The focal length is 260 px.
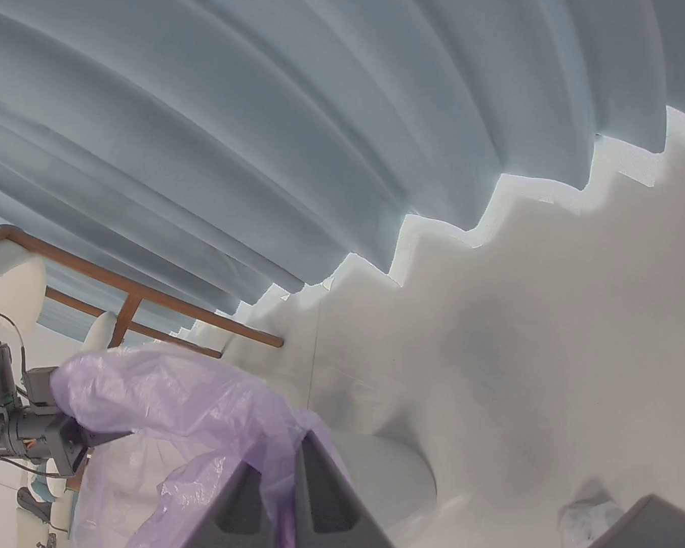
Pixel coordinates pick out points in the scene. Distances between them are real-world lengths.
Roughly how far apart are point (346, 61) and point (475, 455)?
51.4cm

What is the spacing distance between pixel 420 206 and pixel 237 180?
343 millimetres

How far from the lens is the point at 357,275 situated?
60.2cm

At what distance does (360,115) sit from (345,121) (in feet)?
0.107

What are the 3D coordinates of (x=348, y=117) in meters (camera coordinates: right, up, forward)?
(0.016, 0.229, 0.362)

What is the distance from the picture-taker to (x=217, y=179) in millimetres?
401

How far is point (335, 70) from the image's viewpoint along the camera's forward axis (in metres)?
0.279

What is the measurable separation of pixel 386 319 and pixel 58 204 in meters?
0.839

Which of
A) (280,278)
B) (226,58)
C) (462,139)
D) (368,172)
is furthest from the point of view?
(280,278)

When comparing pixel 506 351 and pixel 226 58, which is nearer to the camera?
pixel 226 58

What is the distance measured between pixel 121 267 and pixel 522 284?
945 mm

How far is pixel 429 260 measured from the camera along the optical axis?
496 millimetres

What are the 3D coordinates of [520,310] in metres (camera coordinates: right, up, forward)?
(0.262, -0.047, 0.353)

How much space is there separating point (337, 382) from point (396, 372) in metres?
0.129

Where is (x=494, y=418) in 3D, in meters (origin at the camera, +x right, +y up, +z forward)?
(0.216, -0.188, 0.309)

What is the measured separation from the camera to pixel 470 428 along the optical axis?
322mm

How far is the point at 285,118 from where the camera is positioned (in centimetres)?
32.6

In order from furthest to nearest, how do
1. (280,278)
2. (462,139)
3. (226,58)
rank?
(280,278), (462,139), (226,58)

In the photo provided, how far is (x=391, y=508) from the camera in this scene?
0.736 feet

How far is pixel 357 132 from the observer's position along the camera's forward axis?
1.264 ft

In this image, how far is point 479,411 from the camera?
327mm

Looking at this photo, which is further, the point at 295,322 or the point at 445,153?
the point at 295,322

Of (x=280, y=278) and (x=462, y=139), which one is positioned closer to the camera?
(x=462, y=139)
